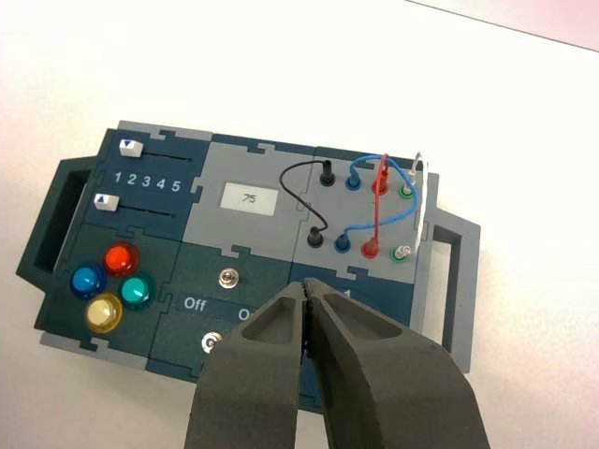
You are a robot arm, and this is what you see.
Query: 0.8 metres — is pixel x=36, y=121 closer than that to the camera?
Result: yep
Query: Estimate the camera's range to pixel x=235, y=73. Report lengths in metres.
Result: 0.494 metres
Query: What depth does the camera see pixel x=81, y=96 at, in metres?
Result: 0.507 metres
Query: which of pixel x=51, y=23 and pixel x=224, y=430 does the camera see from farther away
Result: pixel x=51, y=23
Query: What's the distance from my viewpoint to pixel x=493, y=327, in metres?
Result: 0.374 metres
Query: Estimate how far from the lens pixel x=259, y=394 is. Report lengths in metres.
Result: 0.070 metres
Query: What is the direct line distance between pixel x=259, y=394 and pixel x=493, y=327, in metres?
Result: 0.362 metres
